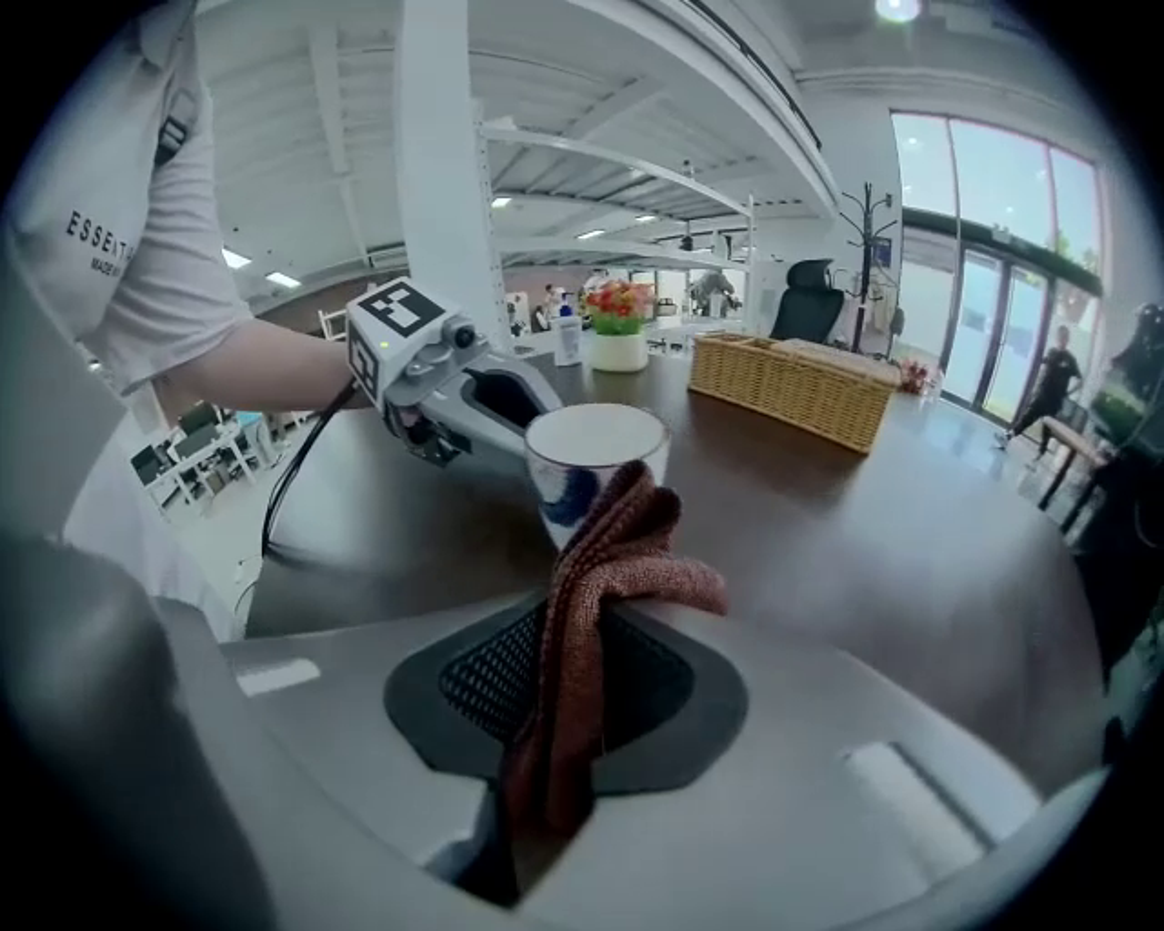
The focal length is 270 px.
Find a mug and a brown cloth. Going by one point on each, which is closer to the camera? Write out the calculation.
Mug: at (575, 448), depth: about 13.7 cm
Brown cloth: at (621, 553), depth: about 9.6 cm
Compare the depths: 9.6 < 13.7
Answer: brown cloth
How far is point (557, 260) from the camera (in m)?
1.264
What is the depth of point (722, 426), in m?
0.338
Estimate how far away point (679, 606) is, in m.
0.083
